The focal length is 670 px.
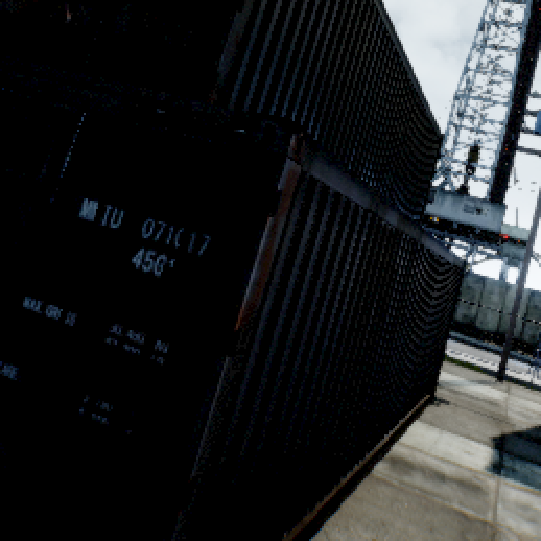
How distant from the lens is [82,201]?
381 cm

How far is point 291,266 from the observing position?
13.4 ft

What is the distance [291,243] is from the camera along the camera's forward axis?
4.04 metres

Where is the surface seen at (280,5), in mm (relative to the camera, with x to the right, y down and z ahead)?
(87, -2571, 6090)

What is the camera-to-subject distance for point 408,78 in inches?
456

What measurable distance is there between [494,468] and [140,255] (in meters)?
8.64

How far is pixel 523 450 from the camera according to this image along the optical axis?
1259cm

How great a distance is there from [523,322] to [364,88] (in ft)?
99.9

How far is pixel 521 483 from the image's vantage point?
10.3 metres

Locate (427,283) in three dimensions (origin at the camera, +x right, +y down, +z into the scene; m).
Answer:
(2.32, 0.11, 9.94)

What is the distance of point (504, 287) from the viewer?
37034 millimetres

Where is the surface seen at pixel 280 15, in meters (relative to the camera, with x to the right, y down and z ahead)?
(0.09, -2.51, 6.21)

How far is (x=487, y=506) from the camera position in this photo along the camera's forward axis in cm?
880

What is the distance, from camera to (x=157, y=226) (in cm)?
364
